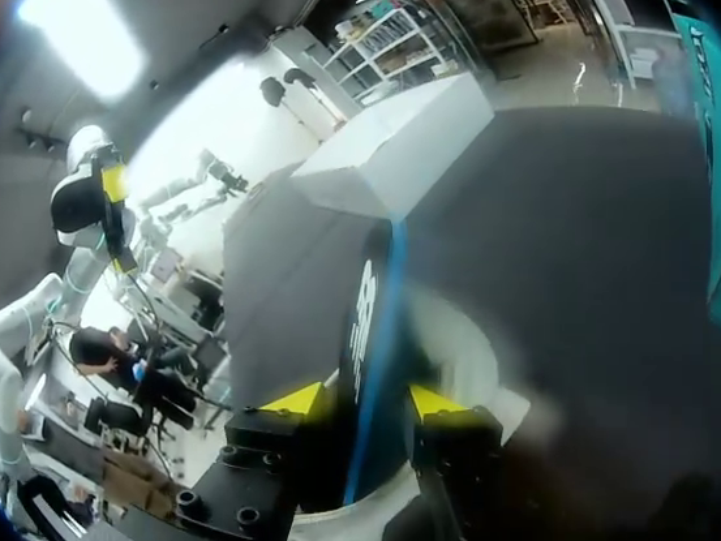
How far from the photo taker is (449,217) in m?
0.313

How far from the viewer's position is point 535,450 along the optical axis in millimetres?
117

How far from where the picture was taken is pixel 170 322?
1.694 meters

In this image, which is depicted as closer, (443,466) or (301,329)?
(443,466)

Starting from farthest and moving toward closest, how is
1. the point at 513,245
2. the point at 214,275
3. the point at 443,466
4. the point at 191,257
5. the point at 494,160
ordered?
the point at 214,275, the point at 191,257, the point at 494,160, the point at 513,245, the point at 443,466

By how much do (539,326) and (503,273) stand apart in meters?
0.063

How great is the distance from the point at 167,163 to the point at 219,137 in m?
0.915

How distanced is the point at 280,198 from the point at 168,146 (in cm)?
369.5

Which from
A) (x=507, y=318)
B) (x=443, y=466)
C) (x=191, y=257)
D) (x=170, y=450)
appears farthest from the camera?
(x=191, y=257)

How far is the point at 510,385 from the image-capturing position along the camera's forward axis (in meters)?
0.157

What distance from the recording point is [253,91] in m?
3.556

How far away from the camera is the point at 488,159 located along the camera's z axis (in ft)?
1.088

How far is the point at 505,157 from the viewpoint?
311 millimetres

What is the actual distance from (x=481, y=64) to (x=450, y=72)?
498 mm

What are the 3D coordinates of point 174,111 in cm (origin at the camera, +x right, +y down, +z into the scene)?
(-288.6, -250.0, 300.4)

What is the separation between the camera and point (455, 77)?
361mm

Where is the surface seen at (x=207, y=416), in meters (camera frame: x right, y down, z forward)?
(-1.394, 1.293, 1.955)

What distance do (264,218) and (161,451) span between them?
3625 millimetres

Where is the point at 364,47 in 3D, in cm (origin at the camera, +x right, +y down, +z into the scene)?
(2.6, -311.7, 291.2)

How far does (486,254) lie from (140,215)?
1487 mm

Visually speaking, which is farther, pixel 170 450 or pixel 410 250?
pixel 170 450

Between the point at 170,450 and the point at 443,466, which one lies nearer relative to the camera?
the point at 443,466

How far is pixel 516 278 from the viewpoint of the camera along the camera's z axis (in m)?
0.205
